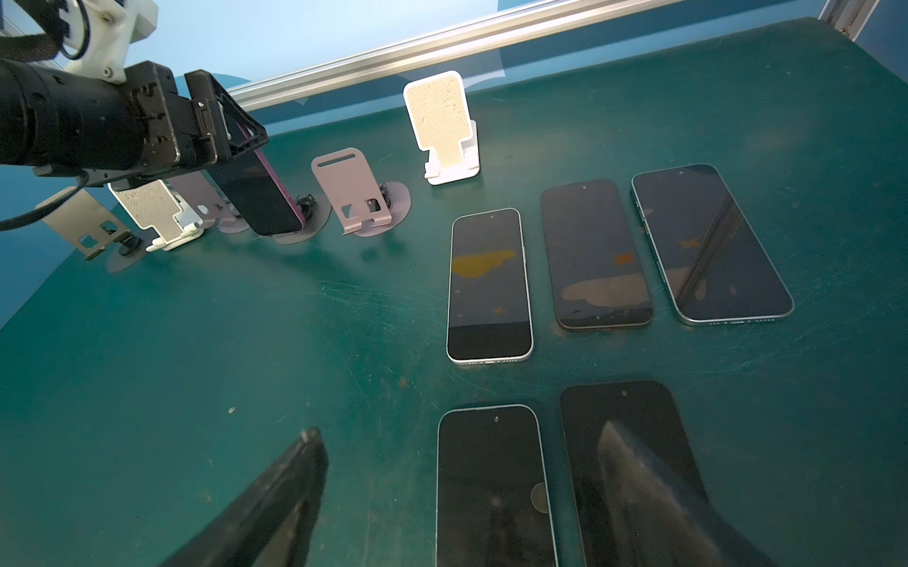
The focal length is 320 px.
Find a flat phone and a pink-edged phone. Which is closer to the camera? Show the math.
Flat phone: at (491, 485), depth ≈ 20.4 cm
Pink-edged phone: at (260, 196), depth ≈ 34.6 cm
Depths: 20.4 < 34.6
Closer to the camera: flat phone
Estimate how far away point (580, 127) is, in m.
0.39
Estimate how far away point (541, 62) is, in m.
0.48
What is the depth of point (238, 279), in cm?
39.4
